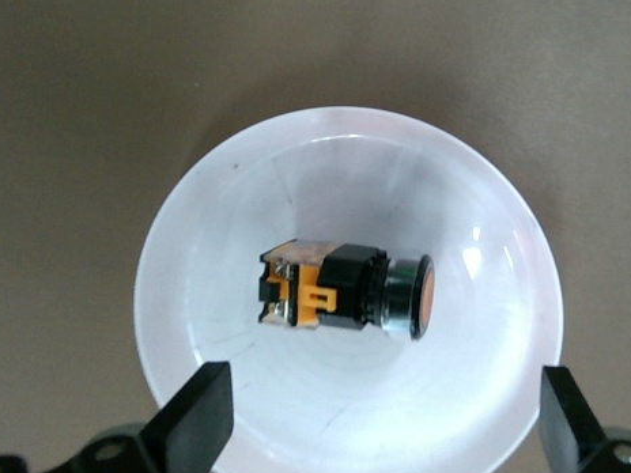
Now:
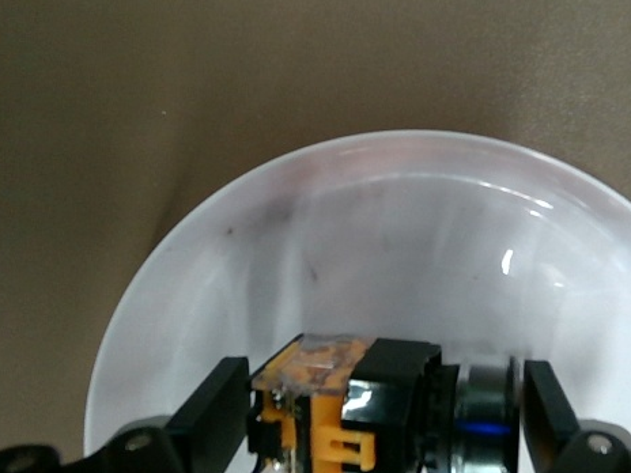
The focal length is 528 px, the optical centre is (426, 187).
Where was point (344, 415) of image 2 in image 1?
[319, 279]
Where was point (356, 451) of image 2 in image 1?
[325, 300]
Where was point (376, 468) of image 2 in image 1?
[336, 310]
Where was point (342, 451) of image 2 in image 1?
[316, 300]
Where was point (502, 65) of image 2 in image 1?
[440, 74]
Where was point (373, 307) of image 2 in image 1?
[340, 225]
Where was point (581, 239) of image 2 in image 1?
[479, 192]
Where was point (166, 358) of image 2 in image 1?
[197, 247]
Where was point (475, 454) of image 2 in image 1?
[392, 309]
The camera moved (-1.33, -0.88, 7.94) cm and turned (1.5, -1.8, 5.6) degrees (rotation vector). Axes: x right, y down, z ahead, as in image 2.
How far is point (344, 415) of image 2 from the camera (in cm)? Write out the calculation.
Same point in image 1: (319, 279)
Lens distortion: small
With the camera's turn undone = (319, 279) rotated by (-1.5, 1.8, -5.6) degrees = (346, 302)
Shift in y = 302 - 415 = -113 px
Pixels from centre = 302 - 187 = 115 px
Depth = (focal length * move down - pixels from centre * move ahead) / shift = (528 * (-0.88) - 115 * 7.94) / (-113) = (-464.64 - 913.1) / (-113) = -1377.74 / (-113) = 12.2 cm
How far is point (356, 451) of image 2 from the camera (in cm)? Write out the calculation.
Same point in image 1: (325, 300)
Lens distortion: small
With the camera's turn undone = (325, 300) rotated by (-1.5, 1.8, -5.6) degrees = (354, 322)
Shift in y = 322 - 451 = -129 px
Pixels from centre = 322 - 187 = 135 px
Depth = (focal length * move down - pixels from centre * move ahead) / shift = (528 * (-0.88) - 135 * 7.94) / (-129) = (-464.64 - 1071.9) / (-129) = -1536.54 / (-129) = 11.9 cm
